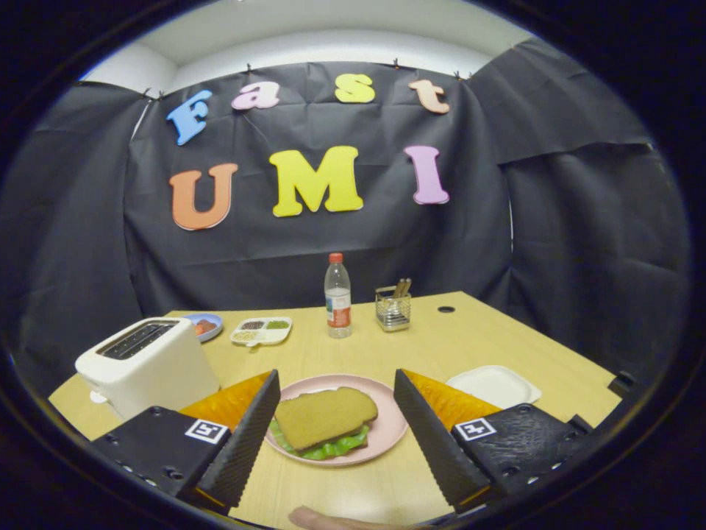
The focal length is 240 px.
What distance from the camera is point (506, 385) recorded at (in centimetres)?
27.5

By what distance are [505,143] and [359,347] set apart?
117.4cm

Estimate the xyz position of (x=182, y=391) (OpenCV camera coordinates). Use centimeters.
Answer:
(-21.7, 18.6, 19.7)

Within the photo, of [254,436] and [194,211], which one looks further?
[194,211]

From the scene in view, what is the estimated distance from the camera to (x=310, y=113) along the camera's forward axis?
2.695 feet

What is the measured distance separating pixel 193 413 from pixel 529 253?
1.176 metres

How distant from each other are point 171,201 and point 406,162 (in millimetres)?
1029

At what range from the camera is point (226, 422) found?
67mm

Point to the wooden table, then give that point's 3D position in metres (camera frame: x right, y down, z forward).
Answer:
(382, 346), at (0.068, 0.213, 0.511)

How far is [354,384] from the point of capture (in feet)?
1.074

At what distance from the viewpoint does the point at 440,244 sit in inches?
38.80

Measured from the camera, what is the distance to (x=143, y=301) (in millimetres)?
725

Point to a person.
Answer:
[326, 519]

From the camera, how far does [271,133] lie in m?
0.810

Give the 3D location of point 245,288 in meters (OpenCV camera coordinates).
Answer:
(-0.421, 0.107, 0.865)

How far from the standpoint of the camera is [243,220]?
843 millimetres

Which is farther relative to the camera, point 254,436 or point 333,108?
point 333,108

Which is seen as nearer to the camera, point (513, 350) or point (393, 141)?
point (513, 350)

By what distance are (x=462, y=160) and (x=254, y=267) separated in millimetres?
1057

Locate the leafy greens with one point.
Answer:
[326,447]
